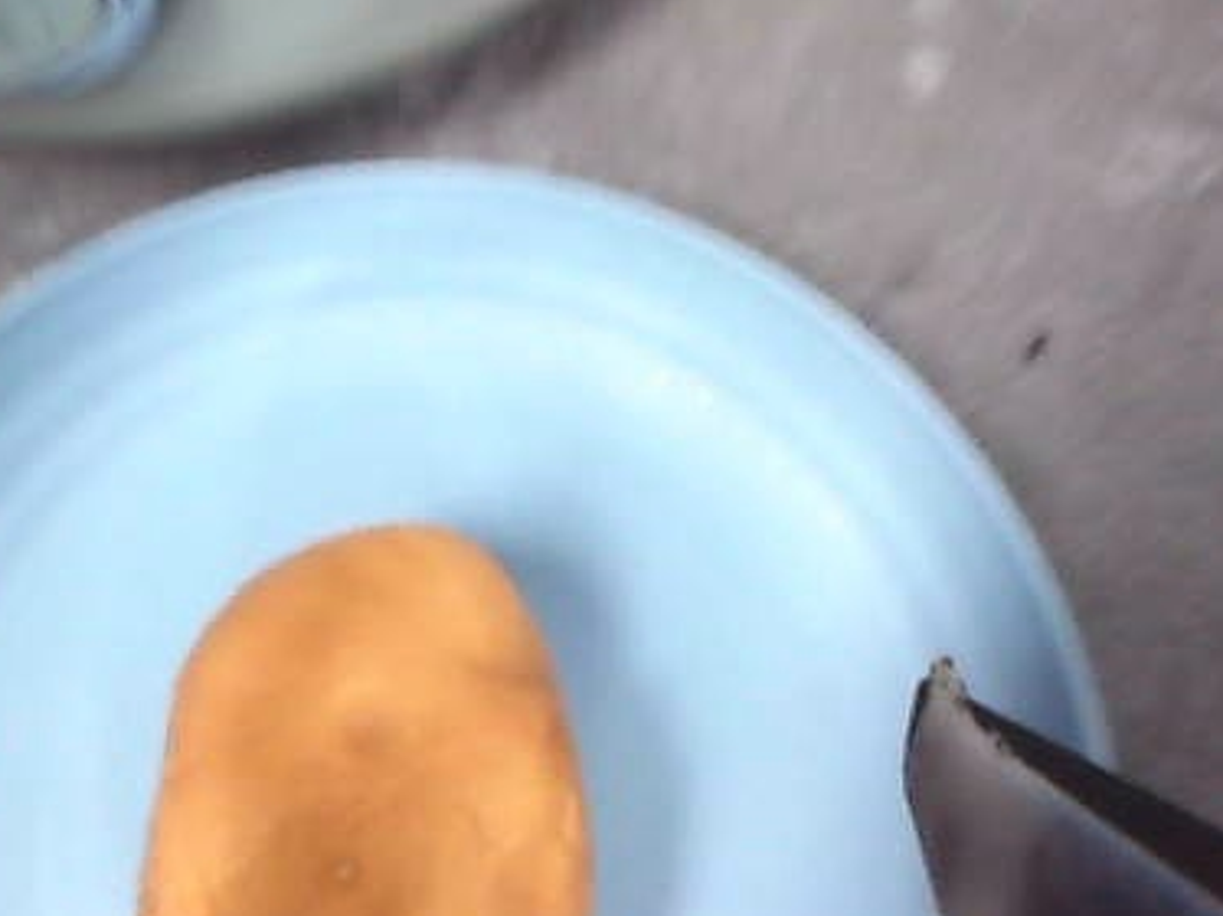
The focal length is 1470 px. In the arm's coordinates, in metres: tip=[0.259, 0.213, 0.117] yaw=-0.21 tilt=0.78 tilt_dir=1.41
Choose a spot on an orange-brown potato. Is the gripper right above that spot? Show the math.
Orange-brown potato: pixel (367, 855)
Going straight down, the gripper lands at: (414, 806)
Offset right in the picture ≈ -0.006 m
Offset up in the picture ≈ -0.005 m
Picture right, in the arm's axes = (cos(yaw), sin(yaw)) = (cos(-0.21), sin(-0.21)) = (0.978, -0.208)
Picture up, in the arm's axes = (-sin(yaw), cos(yaw)) = (0.208, 0.978)
Move = offset right × picture right + offset up × picture up = -0.006 × (0.978, -0.208) + (-0.005) × (0.208, 0.978) = (-0.007, -0.004) m
Target = tip + move = (0.259, 0.213) + (-0.007, -0.004) = (0.252, 0.209) m
Distance to move = √((-0.007)² + (-0.004)²) = 0.008 m
Lined up (within 0.02 m)? 0.008 < 0.02, so yes
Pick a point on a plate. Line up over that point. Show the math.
Plate: pixel (747, 528)
Going straight down, the gripper lands at: (414, 806)
Offset right in the picture ≈ 0.052 m
Offset up in the picture ≈ 0.053 m
Picture right, in the arm's axes = (cos(yaw), sin(yaw)) = (cos(-0.21), sin(-0.21)) = (0.978, -0.208)
Picture up, in the arm's axes = (-sin(yaw), cos(yaw)) = (0.208, 0.978)
Move = offset right × picture right + offset up × picture up = 0.052 × (0.978, -0.208) + 0.053 × (0.208, 0.978) = (0.062, 0.041) m
Target = tip + move = (0.259, 0.213) + (0.062, 0.041) = (0.321, 0.254) m
Distance to move = √(0.062² + 0.041²) = 0.074 m
Lined up before moving (within 0.02 m)? 0.074 ≥ 0.02, so no
